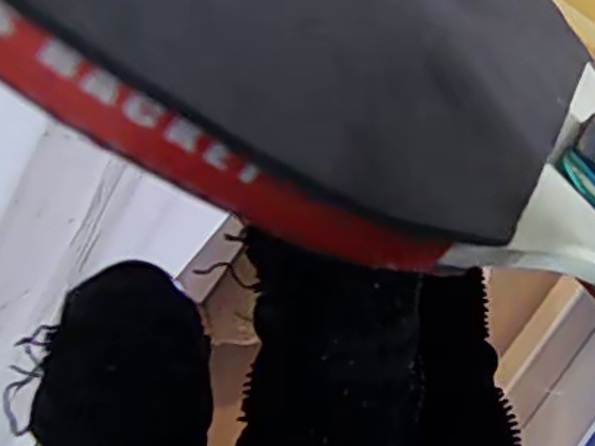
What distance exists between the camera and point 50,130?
0.965ft

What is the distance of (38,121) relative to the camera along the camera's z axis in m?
0.284

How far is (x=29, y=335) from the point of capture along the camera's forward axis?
1.260ft

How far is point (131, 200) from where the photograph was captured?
14.69 inches

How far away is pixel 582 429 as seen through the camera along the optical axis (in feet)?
1.645

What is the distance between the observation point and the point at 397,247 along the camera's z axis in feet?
0.303
